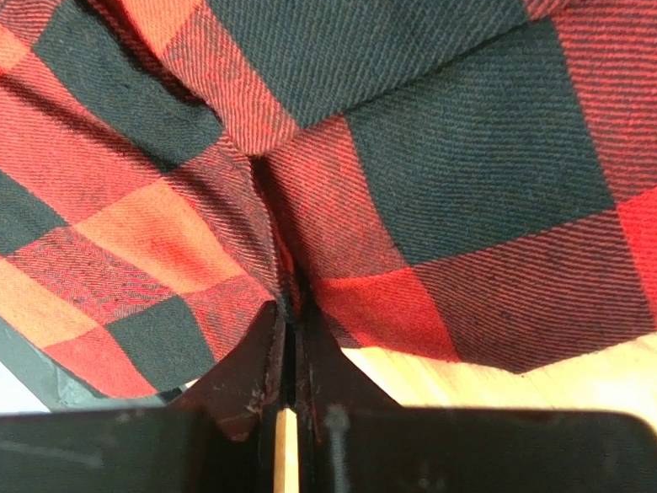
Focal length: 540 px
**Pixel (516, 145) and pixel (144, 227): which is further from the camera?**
Pixel (144, 227) is further away.

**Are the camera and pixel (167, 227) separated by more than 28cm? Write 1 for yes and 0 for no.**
0

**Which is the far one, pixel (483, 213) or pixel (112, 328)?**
Probably pixel (112, 328).

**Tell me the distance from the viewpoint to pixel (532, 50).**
Looks like 8.0cm.

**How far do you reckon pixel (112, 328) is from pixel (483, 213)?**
Around 13.5cm.

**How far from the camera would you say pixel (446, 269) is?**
10.9cm or so.

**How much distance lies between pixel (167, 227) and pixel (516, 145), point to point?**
Roughly 8.7cm in a straight line.

